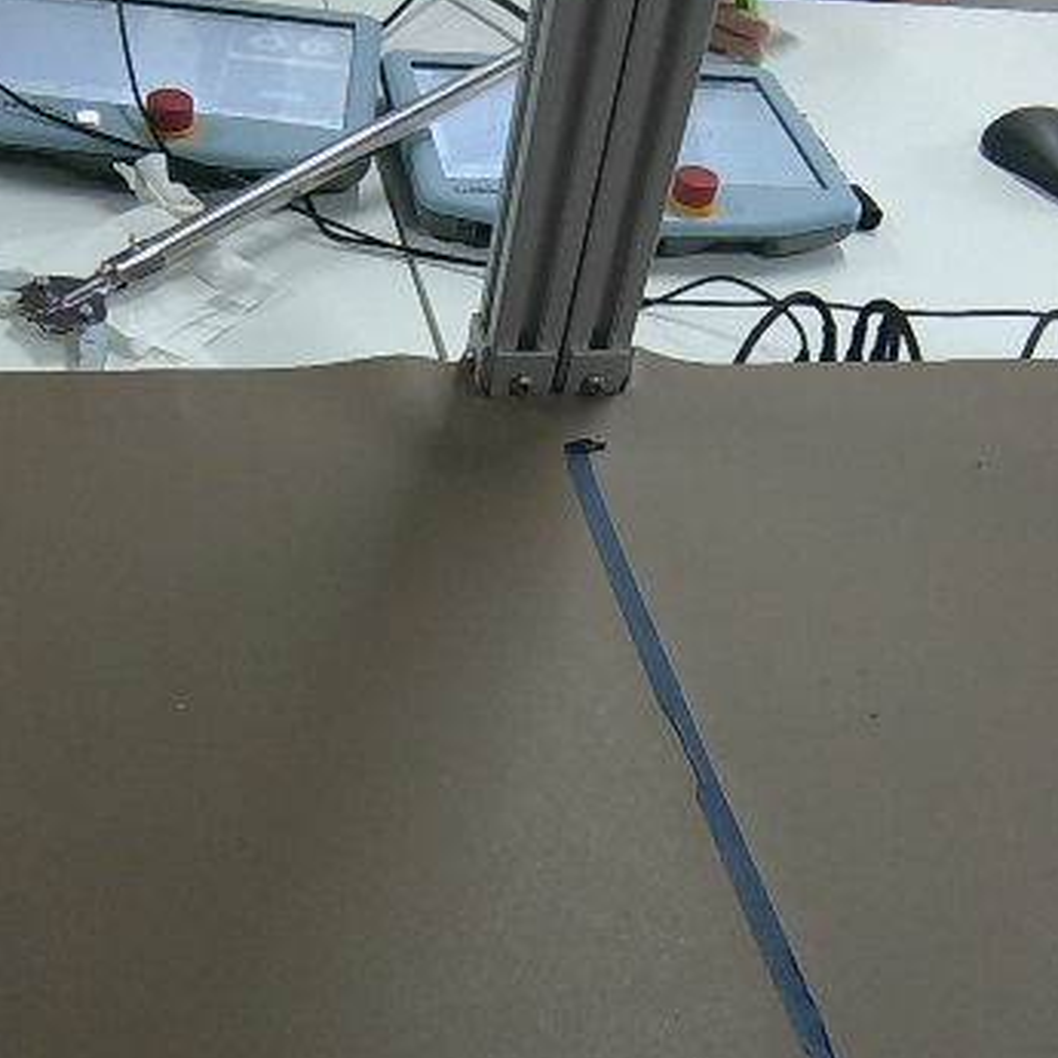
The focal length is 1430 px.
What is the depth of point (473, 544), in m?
0.548
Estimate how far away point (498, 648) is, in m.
0.513
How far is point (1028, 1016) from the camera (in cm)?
43.6
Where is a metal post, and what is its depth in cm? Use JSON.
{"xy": [581, 154], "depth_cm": 53.4}
